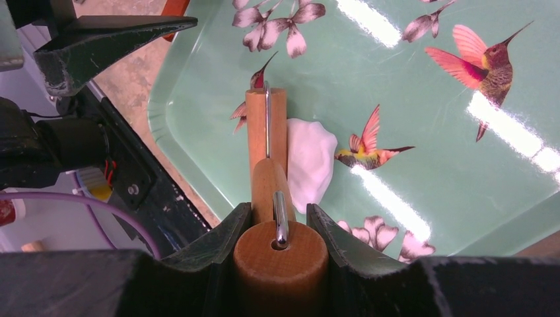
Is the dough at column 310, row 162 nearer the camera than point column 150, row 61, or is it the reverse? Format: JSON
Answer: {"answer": "dough at column 310, row 162"}
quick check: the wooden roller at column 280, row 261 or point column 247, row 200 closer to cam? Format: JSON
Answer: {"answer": "wooden roller at column 280, row 261"}
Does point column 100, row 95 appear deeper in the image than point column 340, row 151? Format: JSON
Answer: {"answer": true}
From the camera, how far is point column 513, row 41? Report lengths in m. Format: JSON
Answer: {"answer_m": 0.166}
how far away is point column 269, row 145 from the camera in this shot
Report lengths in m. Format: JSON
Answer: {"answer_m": 0.212}
